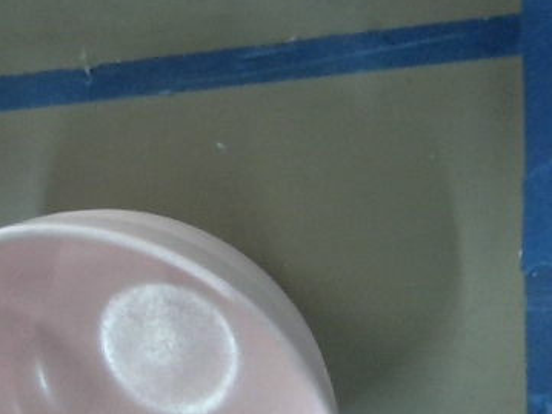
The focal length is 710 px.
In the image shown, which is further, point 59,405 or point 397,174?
point 59,405

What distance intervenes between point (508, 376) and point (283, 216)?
0.255ft

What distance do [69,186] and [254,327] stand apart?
0.07 meters

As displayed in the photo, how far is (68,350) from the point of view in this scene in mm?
223

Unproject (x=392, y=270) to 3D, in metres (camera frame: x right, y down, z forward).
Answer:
(0.032, 0.017, 0.196)

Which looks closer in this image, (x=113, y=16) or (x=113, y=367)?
(x=113, y=16)

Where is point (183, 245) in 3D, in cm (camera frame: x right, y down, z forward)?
(-2.4, 1.0, 18.8)

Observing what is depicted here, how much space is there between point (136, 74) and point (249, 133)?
1.34 inches

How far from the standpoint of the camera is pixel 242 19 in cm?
18.0

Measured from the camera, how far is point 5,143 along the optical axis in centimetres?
20.4

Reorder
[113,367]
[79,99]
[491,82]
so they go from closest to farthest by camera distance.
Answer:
1. [491,82]
2. [79,99]
3. [113,367]

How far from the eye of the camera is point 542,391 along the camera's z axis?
200mm

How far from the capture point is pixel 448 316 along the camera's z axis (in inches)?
7.76

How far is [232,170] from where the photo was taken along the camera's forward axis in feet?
0.64

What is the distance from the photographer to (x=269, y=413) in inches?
8.16

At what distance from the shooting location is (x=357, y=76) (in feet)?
0.59

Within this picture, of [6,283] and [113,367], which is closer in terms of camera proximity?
[6,283]

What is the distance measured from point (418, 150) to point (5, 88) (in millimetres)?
114

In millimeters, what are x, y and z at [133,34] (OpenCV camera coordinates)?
(-37, -45, 186)

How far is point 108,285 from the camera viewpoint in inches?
8.27

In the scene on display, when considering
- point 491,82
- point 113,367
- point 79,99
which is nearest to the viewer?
point 491,82

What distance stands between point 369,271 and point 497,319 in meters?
0.04

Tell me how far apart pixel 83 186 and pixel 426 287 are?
0.329 feet
